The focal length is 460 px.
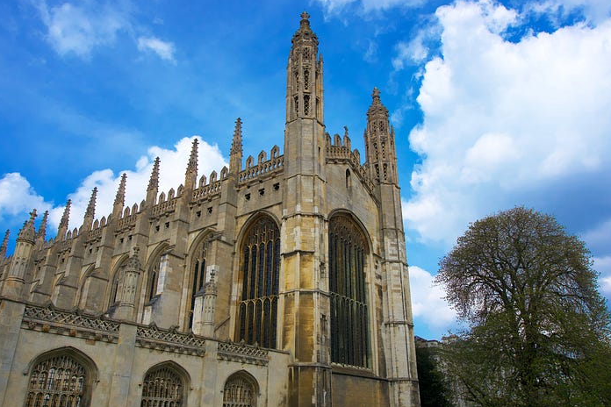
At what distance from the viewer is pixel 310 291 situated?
71.8 feet

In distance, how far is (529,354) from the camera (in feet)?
58.0

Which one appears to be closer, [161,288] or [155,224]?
[161,288]

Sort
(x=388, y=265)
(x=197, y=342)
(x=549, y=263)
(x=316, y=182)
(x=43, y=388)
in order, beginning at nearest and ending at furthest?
(x=43, y=388) < (x=197, y=342) < (x=549, y=263) < (x=316, y=182) < (x=388, y=265)

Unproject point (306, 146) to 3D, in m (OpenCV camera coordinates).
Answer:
(0.07, -3.19, 25.43)

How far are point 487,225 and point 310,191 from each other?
895 cm

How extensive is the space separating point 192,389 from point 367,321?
45.2 feet

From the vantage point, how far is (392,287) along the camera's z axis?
29341mm

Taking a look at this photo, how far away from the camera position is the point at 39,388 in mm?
12336

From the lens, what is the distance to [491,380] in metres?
17.4

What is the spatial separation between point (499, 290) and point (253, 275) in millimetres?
12629

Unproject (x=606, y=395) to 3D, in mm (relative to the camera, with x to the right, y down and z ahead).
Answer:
(9175, 5853, 14051)

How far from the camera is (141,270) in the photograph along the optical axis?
102ft

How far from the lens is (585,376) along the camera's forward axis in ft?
52.6

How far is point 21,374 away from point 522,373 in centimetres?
1649

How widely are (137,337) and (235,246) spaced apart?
12056 millimetres

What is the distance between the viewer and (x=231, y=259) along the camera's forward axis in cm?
2597

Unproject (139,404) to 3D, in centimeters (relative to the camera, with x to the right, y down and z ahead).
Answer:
(-517, 625, 1424)

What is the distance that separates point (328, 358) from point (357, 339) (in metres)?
5.05

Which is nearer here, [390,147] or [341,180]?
[341,180]

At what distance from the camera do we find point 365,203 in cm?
3086

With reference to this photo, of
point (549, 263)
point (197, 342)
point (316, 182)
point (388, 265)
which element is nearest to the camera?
point (197, 342)
